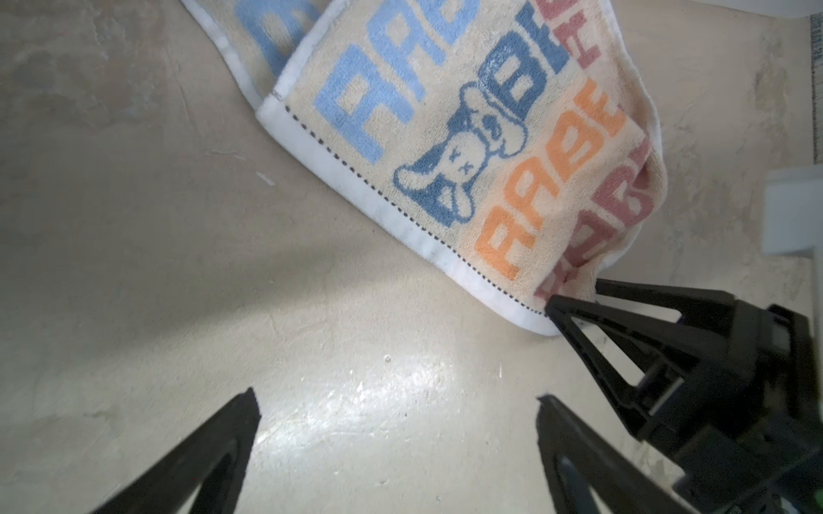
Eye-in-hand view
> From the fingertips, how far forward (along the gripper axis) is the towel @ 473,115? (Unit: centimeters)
Approximately 13.5 cm.
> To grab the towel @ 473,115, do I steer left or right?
Right, judging by the image.
